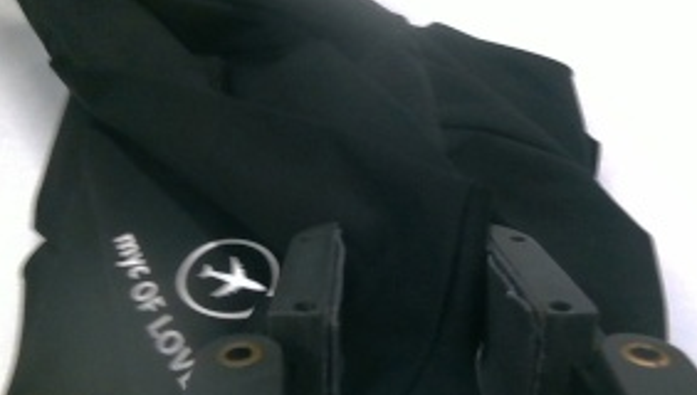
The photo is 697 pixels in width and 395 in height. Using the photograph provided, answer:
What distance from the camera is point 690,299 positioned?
0.166 metres

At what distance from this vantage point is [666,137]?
0.717 ft

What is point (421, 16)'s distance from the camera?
282 mm

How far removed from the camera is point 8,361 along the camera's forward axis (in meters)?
0.148

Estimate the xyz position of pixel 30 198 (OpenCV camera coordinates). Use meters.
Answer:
(-0.114, 0.001, 0.194)

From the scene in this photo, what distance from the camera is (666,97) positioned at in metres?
0.236

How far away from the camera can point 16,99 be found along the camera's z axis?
9.16 inches

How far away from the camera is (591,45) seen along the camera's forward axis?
26.4cm

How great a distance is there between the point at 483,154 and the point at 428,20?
0.401 feet

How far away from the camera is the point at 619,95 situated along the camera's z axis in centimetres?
23.8

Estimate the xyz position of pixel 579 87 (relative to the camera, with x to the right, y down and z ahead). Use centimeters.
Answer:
(10.3, -4.9, 24.1)

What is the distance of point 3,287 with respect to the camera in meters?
0.169

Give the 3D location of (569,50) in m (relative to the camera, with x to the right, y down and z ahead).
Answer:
(0.106, -0.070, 0.261)
